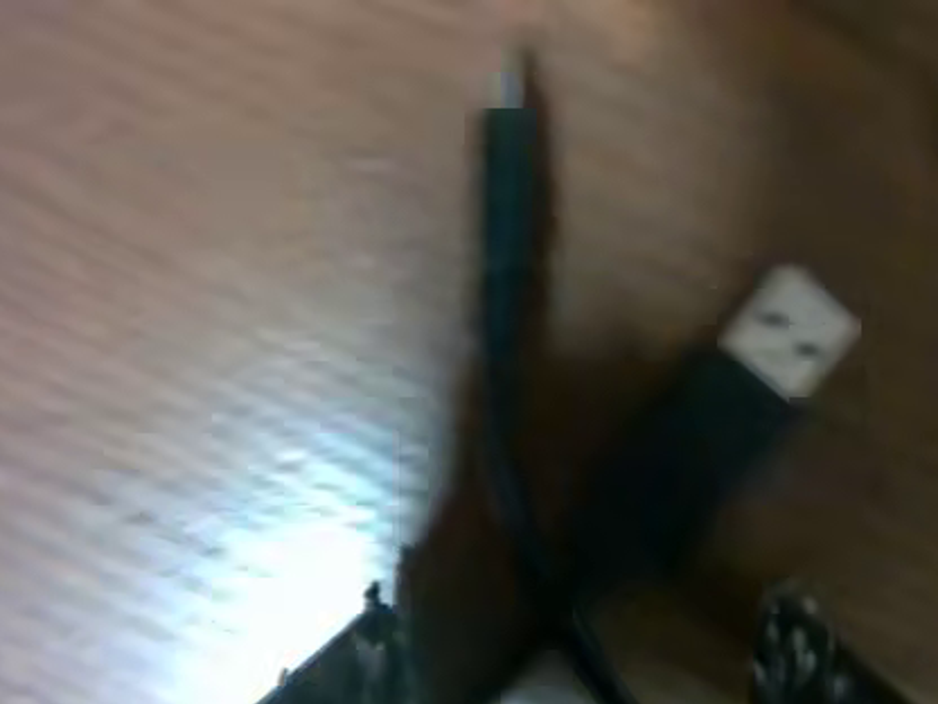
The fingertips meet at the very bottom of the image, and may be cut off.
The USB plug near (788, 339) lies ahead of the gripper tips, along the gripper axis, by 1.9 centimetres.
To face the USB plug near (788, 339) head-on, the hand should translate 2.9 centimetres right and 3.9 centimetres up.
